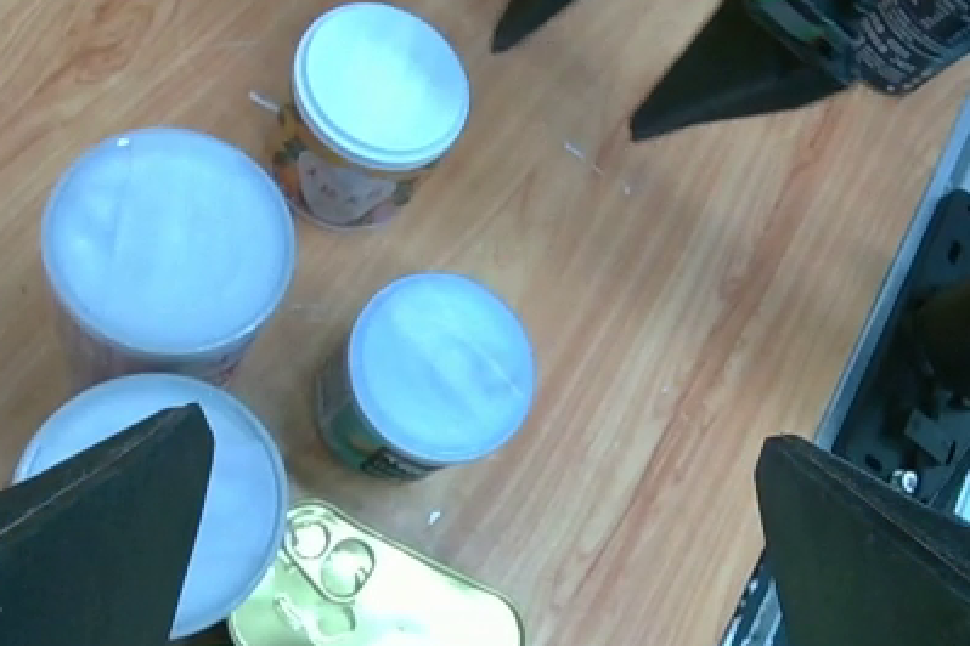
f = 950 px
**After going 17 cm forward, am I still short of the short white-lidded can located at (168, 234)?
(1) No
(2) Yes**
1

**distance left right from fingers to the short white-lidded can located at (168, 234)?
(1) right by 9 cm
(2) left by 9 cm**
2

